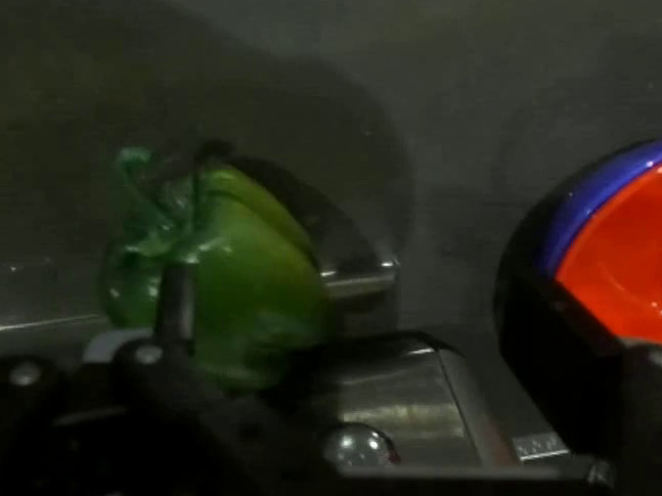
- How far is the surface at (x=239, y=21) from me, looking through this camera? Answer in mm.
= 305
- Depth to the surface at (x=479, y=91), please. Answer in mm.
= 333
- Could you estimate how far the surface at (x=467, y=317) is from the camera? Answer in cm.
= 38.6
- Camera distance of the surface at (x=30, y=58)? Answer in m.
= 0.299
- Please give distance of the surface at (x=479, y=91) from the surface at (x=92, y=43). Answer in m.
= 0.166
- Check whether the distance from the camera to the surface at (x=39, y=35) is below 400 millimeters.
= yes
